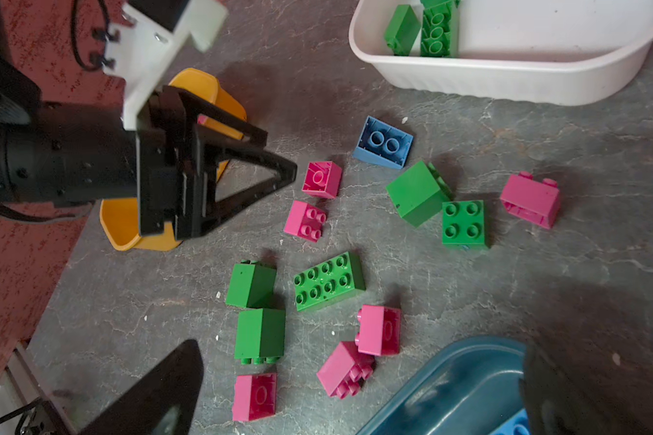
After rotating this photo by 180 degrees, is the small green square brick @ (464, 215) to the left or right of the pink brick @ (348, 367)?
left
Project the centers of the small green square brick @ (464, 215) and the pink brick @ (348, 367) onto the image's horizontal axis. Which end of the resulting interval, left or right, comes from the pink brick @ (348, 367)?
left
